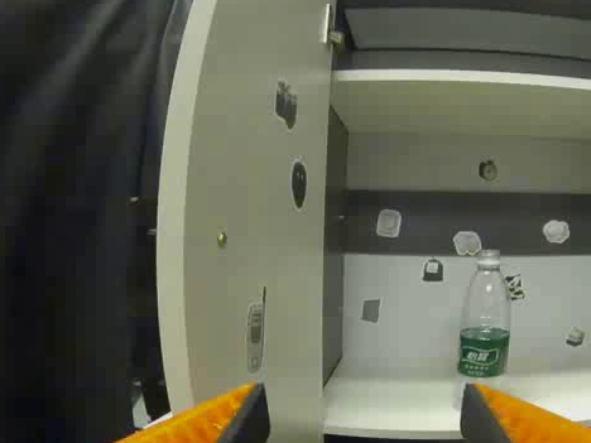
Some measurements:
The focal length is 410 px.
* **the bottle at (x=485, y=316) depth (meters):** 0.405
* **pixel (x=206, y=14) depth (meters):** 0.163
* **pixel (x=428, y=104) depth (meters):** 0.487
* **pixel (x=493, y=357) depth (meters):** 0.387
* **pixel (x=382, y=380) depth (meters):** 0.543
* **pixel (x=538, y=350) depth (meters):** 0.572
